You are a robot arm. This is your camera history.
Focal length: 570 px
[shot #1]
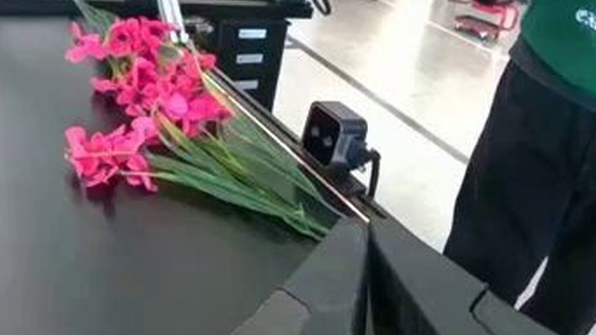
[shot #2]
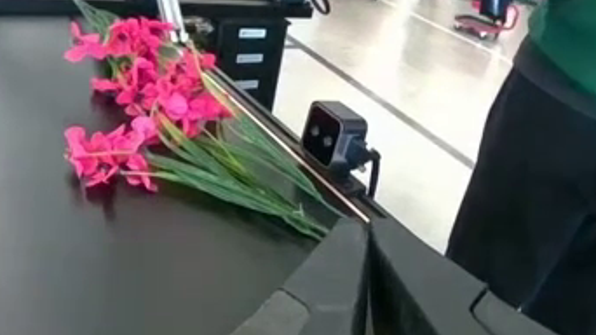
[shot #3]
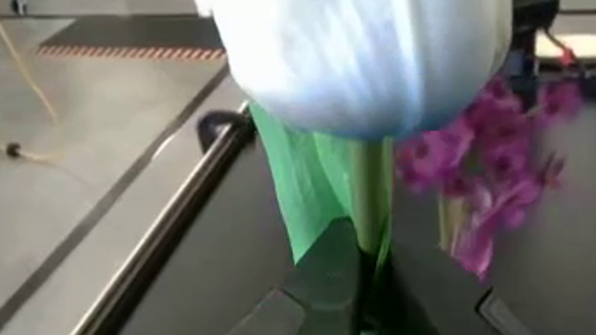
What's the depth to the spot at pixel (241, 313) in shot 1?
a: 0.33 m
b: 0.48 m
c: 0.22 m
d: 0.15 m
a
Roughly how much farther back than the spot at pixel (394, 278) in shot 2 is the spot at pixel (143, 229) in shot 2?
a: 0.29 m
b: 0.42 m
a
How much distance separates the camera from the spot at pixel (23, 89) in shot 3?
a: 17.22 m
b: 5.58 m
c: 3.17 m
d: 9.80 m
c
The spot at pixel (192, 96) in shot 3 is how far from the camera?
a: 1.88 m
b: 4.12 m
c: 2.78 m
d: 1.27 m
c
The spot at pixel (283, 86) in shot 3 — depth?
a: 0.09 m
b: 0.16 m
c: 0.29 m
a
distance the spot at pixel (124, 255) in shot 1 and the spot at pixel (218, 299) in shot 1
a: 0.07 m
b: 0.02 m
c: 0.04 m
a
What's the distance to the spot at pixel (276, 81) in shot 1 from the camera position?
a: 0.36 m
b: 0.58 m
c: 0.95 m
c
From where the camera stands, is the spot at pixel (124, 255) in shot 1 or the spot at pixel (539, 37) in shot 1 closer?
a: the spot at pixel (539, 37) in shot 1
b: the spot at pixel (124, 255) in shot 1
b
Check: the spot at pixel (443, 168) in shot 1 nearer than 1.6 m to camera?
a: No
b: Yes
a
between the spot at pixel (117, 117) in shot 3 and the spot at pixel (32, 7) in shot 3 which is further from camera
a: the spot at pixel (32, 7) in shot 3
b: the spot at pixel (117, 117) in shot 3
a
